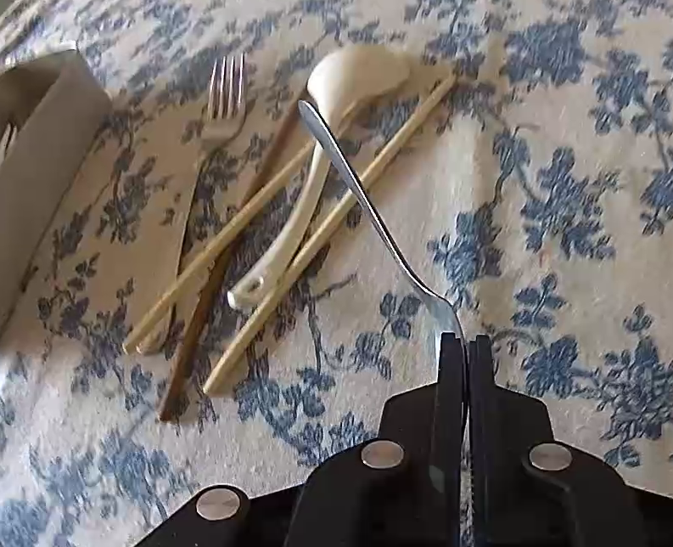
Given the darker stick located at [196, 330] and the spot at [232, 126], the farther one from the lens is the spot at [232, 126].
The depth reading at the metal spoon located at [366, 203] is 22.6 cm.
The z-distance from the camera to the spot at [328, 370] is 19.6 cm.
